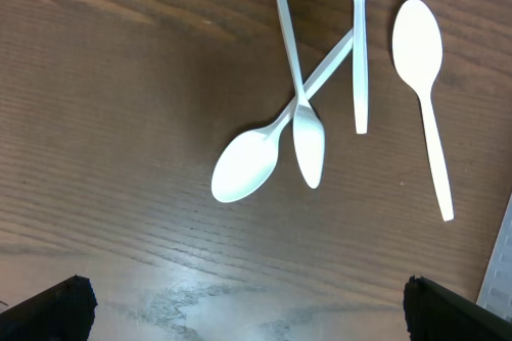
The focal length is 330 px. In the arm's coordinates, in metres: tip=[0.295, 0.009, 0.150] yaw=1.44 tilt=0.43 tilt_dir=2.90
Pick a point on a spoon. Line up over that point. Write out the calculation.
Spoon: at (417, 33)
Going straight down, the gripper lands at: (234, 215)
Error right in the image ≈ 0.133 m
Error up in the image ≈ 0.137 m
Image right, in the arm's axes = (cos(yaw), sin(yaw)) = (cos(1.44), sin(1.44)) = (0.130, 0.991)
Image up, in the arm's axes = (-sin(yaw), cos(yaw)) = (-0.991, 0.130)
Move = error right * image right + error up * image up = 0.133 * (0.130, 0.991) + 0.137 * (-0.991, 0.130) = (-0.118, 0.150) m
Goal = tip + move = (0.295, 0.009) + (-0.118, 0.150) = (0.177, 0.159) m
Distance to move = sqrt((-0.118)^2 + 0.150^2) = 0.191 m
Lined up before moving (within 0.02 m)? 0.191 >= 0.02, so no
